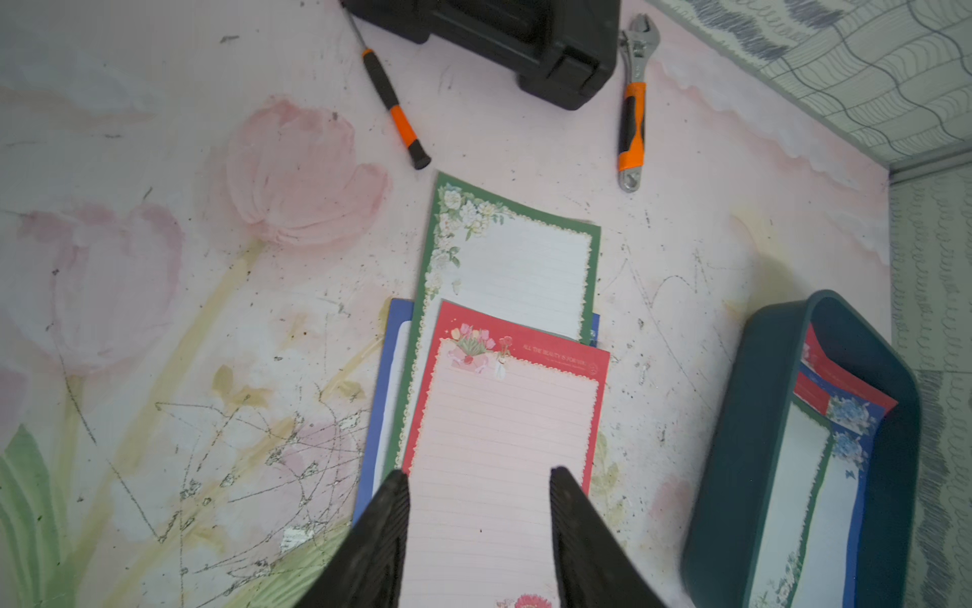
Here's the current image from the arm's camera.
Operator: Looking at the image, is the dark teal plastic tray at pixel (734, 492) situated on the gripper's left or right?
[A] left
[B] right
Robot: B
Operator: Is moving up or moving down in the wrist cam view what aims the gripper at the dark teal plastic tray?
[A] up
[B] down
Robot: B
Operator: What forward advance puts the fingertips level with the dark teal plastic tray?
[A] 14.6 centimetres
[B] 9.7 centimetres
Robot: A
